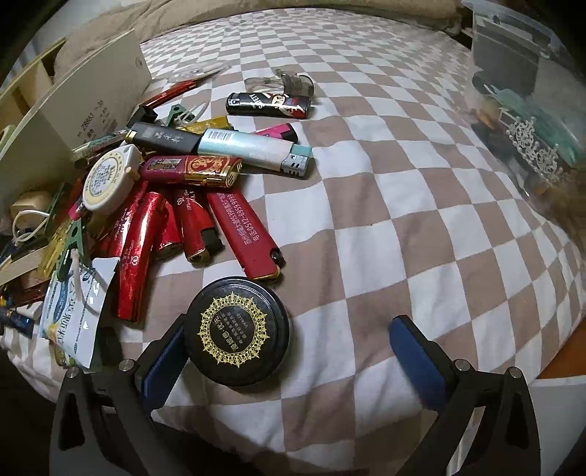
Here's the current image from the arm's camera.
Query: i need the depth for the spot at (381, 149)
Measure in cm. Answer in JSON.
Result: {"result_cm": 17.2}
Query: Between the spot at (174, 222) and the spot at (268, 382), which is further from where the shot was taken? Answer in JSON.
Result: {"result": "spot at (174, 222)"}
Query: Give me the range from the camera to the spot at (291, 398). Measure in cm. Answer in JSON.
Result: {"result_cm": 10.4}
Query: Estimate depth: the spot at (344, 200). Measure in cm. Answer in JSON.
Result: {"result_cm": 14.9}
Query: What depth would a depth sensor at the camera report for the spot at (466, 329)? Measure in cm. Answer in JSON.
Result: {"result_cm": 11.0}
